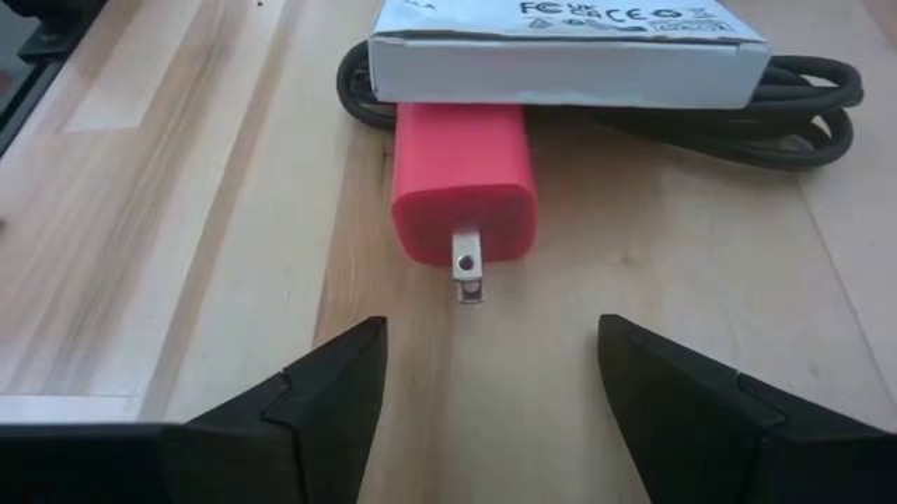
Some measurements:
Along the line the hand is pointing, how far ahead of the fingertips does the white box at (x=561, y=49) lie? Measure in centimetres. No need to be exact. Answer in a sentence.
The approach-axis offset between the TCP and the white box at (x=561, y=49) is 1 cm.

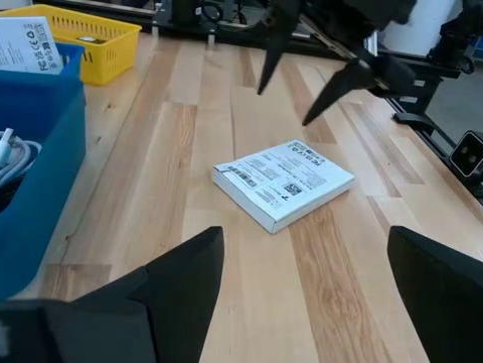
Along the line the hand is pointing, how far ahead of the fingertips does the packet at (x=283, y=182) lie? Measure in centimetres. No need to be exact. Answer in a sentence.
The approach-axis offset between the TCP and the packet at (x=283, y=182) is 21 cm.

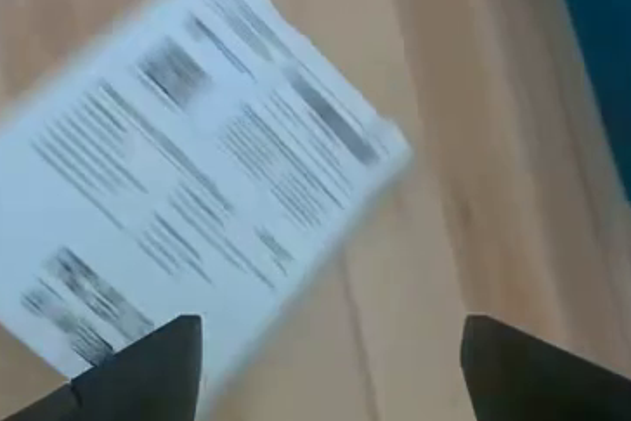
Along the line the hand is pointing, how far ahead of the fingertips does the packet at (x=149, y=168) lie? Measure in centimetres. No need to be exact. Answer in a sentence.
The approach-axis offset between the TCP and the packet at (x=149, y=168) is 4 cm.

